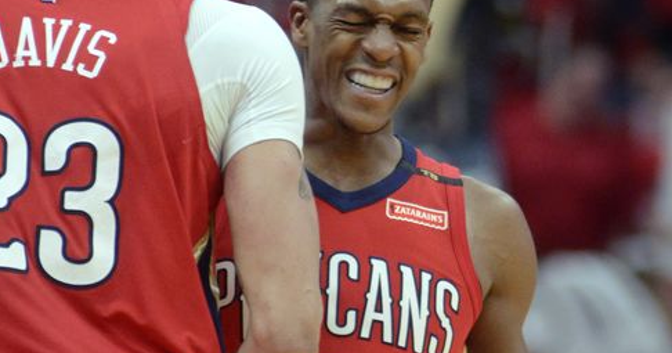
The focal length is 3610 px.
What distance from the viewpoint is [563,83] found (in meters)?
19.4

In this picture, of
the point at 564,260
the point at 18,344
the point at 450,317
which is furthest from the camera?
the point at 564,260

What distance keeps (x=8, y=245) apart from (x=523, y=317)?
7.78 feet

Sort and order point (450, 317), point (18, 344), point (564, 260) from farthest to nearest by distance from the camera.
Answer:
point (564, 260) > point (450, 317) > point (18, 344)

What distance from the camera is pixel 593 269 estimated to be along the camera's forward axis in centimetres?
1909

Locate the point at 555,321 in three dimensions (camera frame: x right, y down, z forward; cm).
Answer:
(114, 76, 1883)

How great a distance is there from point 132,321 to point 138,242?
0.47 ft

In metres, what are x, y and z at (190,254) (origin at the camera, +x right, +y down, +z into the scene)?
(-0.25, 0.13, 6.29)

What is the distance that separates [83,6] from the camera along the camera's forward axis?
251 inches

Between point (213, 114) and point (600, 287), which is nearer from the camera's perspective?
point (213, 114)

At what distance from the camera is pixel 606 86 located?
64.3 feet

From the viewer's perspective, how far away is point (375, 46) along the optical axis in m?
7.64

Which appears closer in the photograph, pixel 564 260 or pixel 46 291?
pixel 46 291

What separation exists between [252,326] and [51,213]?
45 cm

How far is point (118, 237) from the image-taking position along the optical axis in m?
6.15

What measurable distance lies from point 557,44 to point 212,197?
1341 centimetres

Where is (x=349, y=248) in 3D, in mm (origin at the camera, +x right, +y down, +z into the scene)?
(28, 154, 7751)

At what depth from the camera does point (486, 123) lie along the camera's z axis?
731 inches

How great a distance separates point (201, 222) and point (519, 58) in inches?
527

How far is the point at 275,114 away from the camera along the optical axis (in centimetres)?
643

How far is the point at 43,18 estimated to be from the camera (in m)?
6.32

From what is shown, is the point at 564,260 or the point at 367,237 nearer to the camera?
the point at 367,237

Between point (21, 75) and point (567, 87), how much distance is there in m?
13.3
